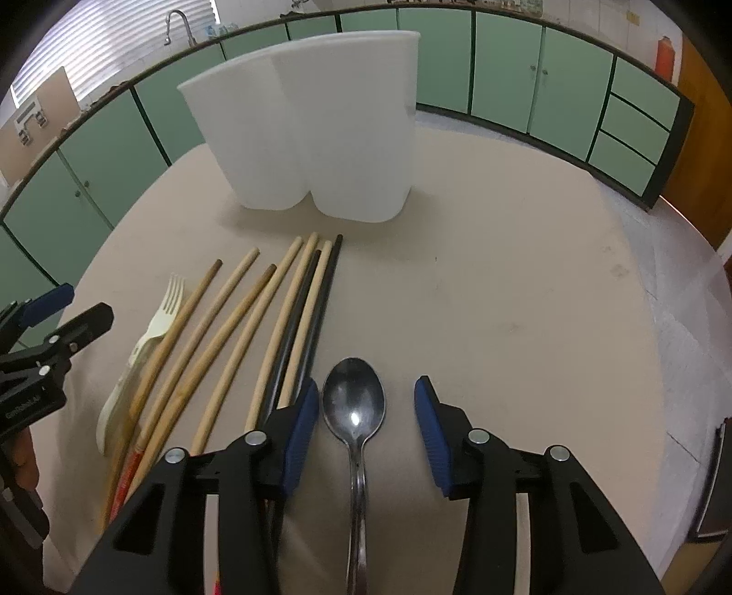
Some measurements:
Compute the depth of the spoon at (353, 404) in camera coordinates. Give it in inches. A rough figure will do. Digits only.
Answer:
5
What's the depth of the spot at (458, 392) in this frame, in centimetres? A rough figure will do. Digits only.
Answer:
12
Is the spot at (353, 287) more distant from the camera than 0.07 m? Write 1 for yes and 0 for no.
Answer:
1
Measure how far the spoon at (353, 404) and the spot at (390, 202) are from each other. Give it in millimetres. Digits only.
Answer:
122
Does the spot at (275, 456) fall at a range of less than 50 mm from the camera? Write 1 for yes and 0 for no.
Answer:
0
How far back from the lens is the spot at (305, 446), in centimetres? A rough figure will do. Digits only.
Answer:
9
